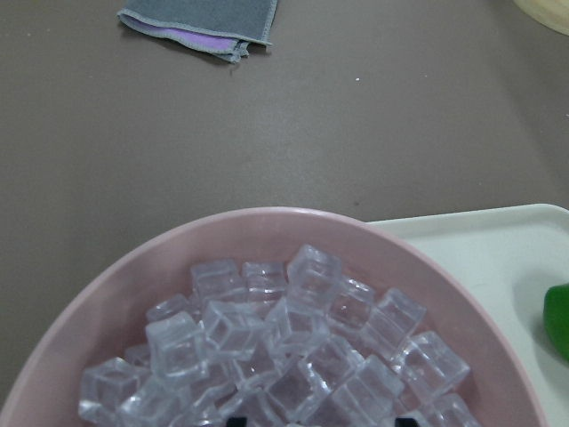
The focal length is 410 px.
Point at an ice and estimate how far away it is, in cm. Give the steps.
Location: (396, 316)
Edges: (370, 347), (409, 299)
Size in pixels = sqrt((409 - 370)**2 + (347 - 299)**2) = 62 px
True size ~ 3.0 cm
Depth = focal length * true size / size in pixels = 410 * 3.0 / 62 = 19.8 cm
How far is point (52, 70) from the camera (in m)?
0.345
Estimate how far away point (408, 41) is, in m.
0.386
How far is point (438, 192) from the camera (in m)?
0.314
